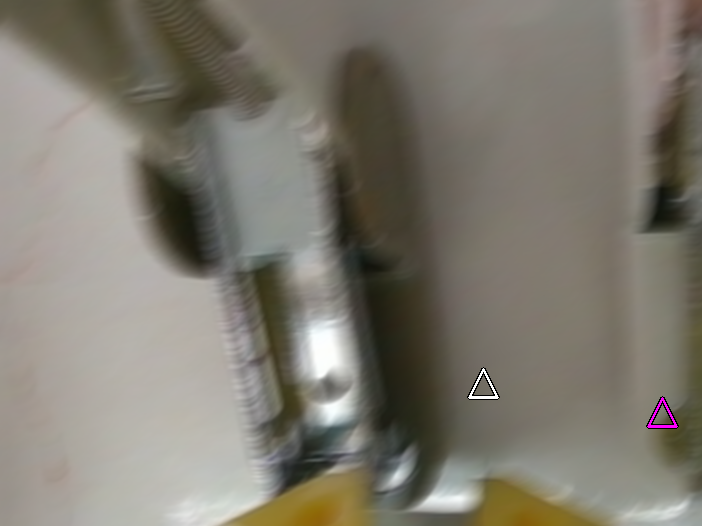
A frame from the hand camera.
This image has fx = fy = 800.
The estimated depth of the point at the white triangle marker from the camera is 11 centimeters.
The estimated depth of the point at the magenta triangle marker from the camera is 10 centimeters.
